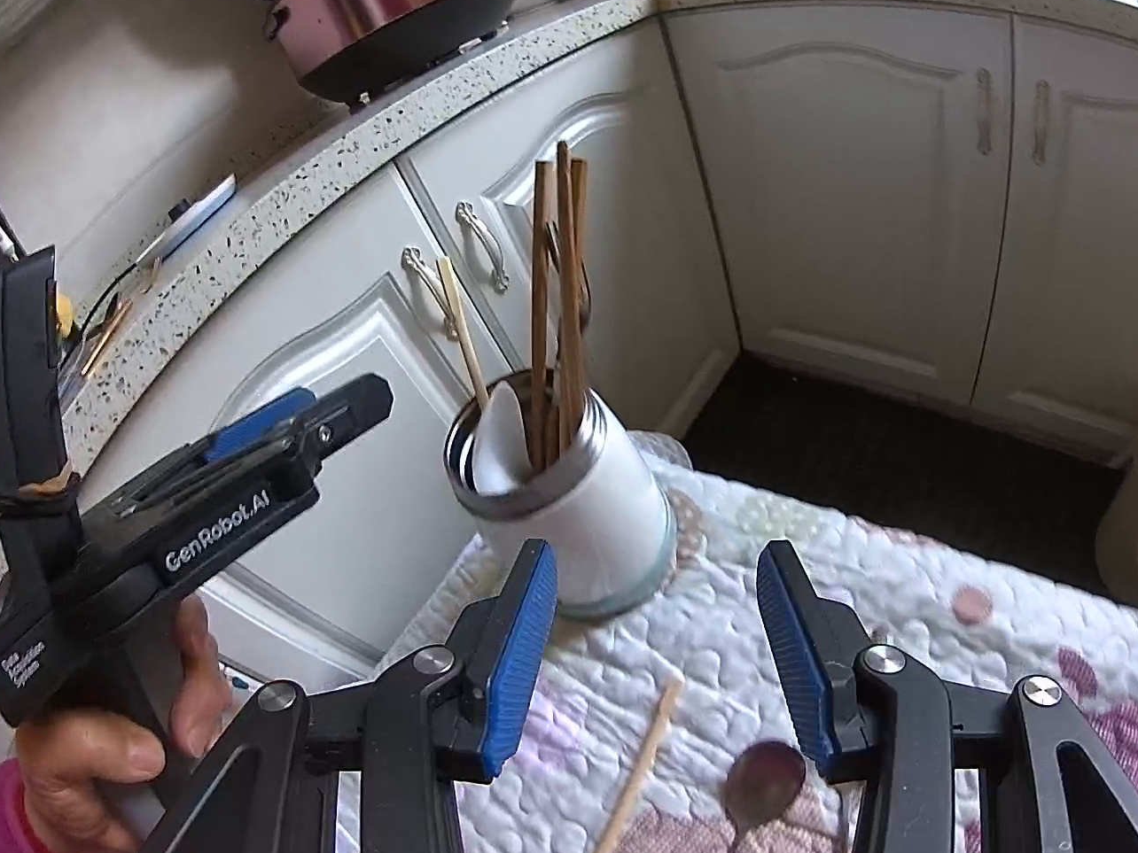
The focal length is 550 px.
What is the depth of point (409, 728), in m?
0.060
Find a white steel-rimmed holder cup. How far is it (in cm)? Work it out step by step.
Location: (596, 506)
Edges: (491, 546), (635, 446)
Apparent span = √((635 - 491)² + (546 - 446)²) = 175 px
Actual span ≈ 9.0 cm
Distance = focal length × actual span / apparent span = 550 × 9.0 / 175 = 28.3 cm
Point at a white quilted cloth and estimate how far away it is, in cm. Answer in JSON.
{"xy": [941, 609], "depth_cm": 25.6}
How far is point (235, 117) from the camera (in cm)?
55.0
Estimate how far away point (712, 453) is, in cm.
98.5
